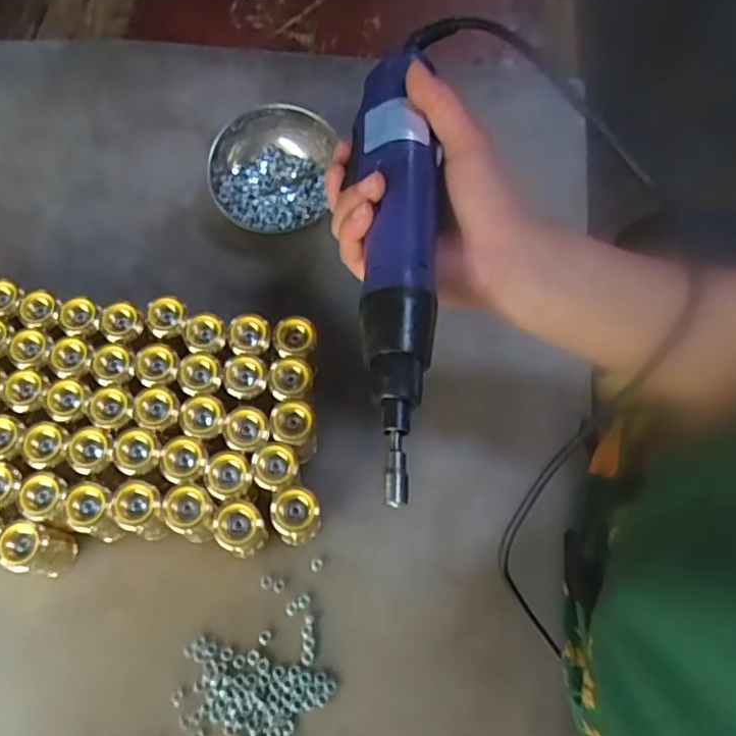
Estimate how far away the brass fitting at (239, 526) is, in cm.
40.5
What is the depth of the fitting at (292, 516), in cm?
40.4
